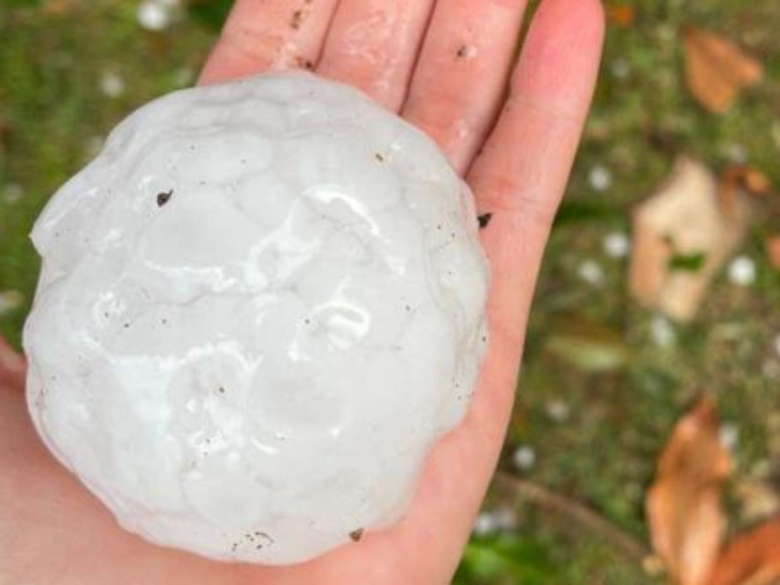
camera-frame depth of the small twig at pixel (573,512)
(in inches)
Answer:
approximately 44.0 in
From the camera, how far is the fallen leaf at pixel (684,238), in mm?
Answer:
approximately 1143 mm
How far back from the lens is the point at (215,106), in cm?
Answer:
approximately 87.8 cm
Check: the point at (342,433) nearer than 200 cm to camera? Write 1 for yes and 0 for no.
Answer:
1
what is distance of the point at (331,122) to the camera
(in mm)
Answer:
approximately 873 mm
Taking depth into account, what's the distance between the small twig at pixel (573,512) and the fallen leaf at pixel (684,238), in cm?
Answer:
approximately 17.5 cm
